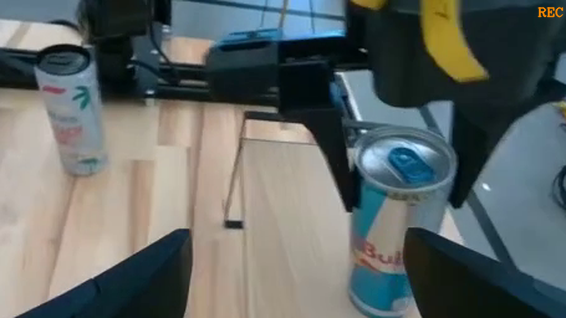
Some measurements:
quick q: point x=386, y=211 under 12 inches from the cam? yes
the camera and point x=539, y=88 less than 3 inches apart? no
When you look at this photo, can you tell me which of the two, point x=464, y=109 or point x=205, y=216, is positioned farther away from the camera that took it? Point x=205, y=216, by depth.
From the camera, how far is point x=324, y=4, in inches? Looks like 115.1 inches.
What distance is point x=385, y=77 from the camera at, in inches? Its depth is about 6.3 inches.
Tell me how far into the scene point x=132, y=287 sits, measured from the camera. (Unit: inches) Roughly 2.7 inches.
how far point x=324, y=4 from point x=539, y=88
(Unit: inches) Estimated: 116.2 inches.
